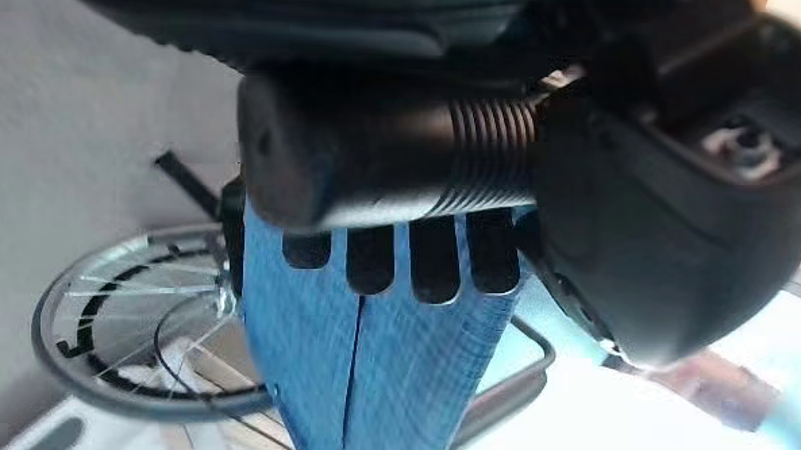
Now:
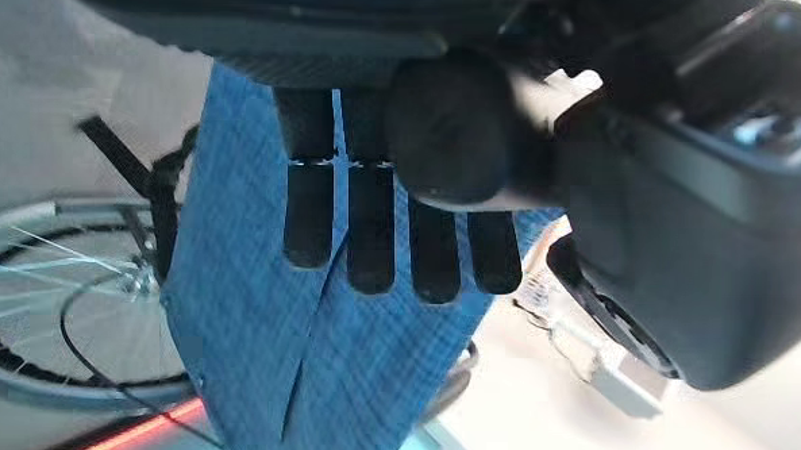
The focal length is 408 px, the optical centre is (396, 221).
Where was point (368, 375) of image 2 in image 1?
[404, 384]
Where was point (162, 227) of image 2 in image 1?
[234, 249]
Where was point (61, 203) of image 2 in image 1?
[152, 234]
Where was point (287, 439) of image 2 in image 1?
[347, 447]
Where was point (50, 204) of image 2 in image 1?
[143, 236]
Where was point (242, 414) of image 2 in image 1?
[308, 422]
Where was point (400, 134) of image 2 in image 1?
moved
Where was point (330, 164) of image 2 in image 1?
moved
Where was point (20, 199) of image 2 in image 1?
[123, 235]
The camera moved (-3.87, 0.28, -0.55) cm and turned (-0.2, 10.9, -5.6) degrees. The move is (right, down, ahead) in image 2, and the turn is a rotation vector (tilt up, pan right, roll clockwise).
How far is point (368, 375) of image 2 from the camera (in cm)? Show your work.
In image 1: (404, 384)
Lens distortion: small
Without the rotation = (404, 384) rotated by (0.2, -10.9, 5.6) degrees = (310, 381)
Shift in x = 310 - 368 = -58 px
Pixels from centre = 310 - 396 = -86 px
Depth = (focal length · move right - pixels from centre · move ahead) / shift = (408 · (-3.87) - (-86) · (-0.55)) / (-58) = (-1578.96 - 47.3) / (-58) = -1626.26 / (-58) = 28.0 cm
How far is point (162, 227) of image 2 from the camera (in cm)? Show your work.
In image 1: (234, 249)
Lens distortion: small
Without the rotation = (234, 249) rotated by (0.2, -10.9, 5.6) degrees = (133, 229)
Shift in x = 133 - 162 = -29 px
Pixels from centre = 133 - 396 = -263 px
Depth = (focal length · move right - pixels from centre · move ahead) / shift = (408 · (-3.87) - (-263) · (-0.55)) / (-29) = (-1578.96 - 144.65) / (-29) = -1723.61 / (-29) = 59.4 cm
